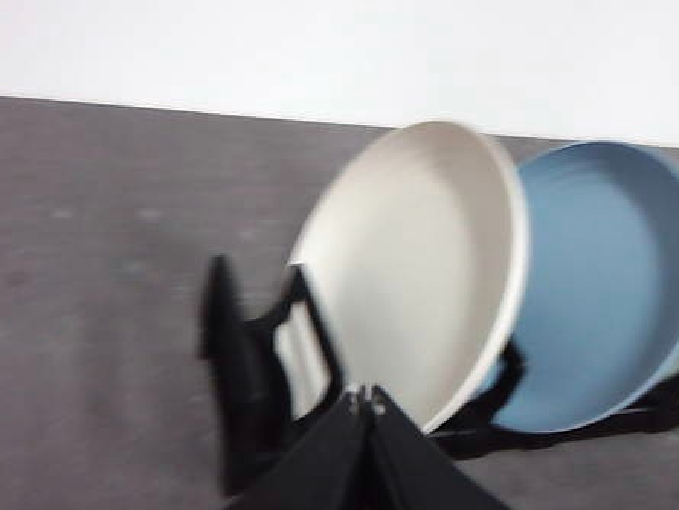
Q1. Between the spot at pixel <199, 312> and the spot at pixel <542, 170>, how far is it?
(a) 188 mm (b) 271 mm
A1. (b)

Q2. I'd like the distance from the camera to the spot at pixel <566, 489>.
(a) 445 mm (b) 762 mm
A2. (a)

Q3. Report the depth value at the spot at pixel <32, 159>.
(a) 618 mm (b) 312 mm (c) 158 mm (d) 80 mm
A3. (a)

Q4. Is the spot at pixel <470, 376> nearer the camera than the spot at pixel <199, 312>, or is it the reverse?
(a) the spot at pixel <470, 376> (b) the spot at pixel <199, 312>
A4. (a)

